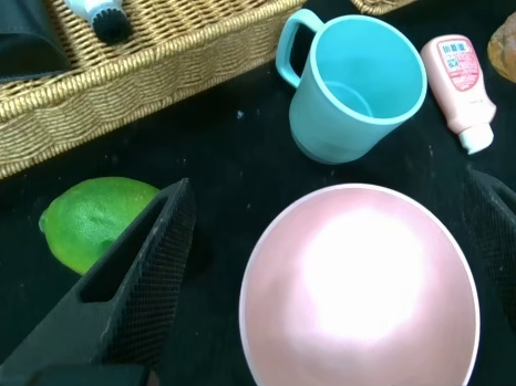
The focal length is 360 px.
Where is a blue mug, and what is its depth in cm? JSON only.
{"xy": [354, 89], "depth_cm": 29.8}
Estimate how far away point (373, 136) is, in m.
0.241
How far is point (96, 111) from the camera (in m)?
0.239
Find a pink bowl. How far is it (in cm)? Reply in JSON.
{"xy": [360, 293], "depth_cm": 27.3}
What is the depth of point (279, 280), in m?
0.249
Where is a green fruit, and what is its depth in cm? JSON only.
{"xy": [94, 221], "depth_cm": 19.6}
